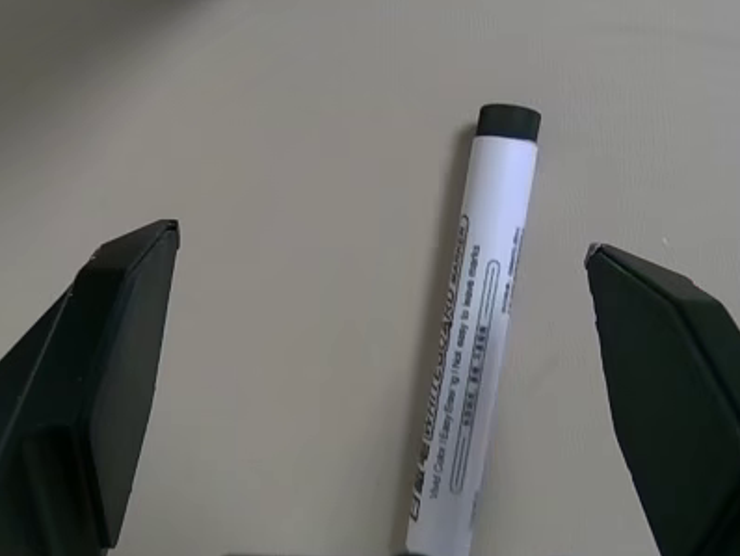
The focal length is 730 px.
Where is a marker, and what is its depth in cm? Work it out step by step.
Location: (478, 300)
Edge pixels: (439, 330), (505, 341)
Apparent size = √((505 − 439)² + (341 − 330)²) = 67 px
Real size ≈ 1.4 cm
Distance from the camera = focal length × real size ÷ apparent size = 730 × 1.4 ÷ 67 = 15.3 cm
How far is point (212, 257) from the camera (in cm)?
17.9
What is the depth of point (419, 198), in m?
0.169
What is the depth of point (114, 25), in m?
0.191
